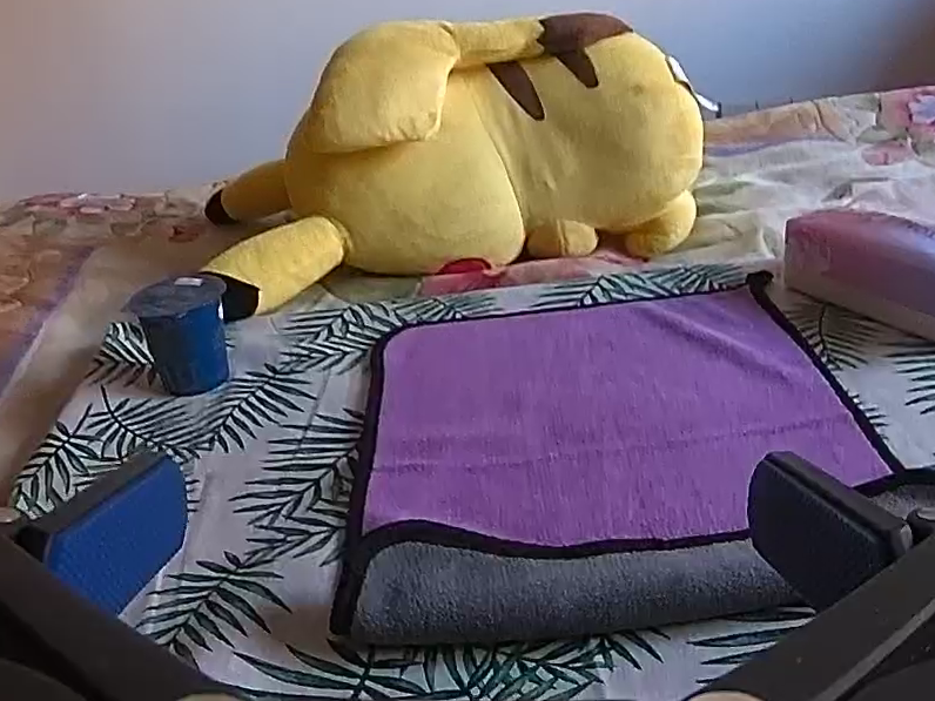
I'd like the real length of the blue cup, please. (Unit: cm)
around 7.9 cm
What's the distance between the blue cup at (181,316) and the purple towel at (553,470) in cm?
Roughly 25.6 cm.
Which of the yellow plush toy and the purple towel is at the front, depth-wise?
The purple towel is nearer.
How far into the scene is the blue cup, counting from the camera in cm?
Roughly 53.8 cm.
